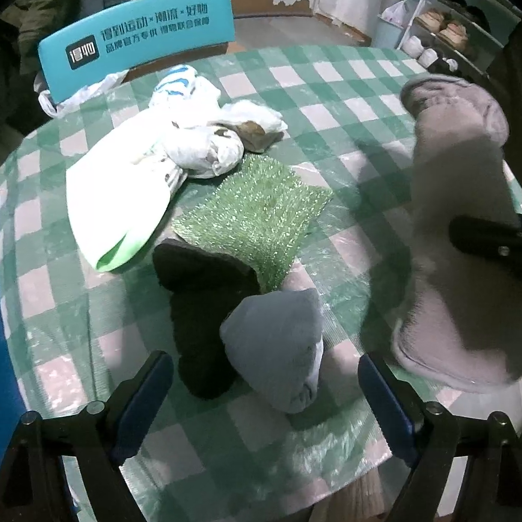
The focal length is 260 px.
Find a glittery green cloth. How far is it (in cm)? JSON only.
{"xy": [259, 213], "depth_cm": 17.4}
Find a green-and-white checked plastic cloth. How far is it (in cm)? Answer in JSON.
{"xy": [228, 464], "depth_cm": 12.9}
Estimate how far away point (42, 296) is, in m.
0.14
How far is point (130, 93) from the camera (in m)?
0.19
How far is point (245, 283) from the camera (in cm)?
14.1
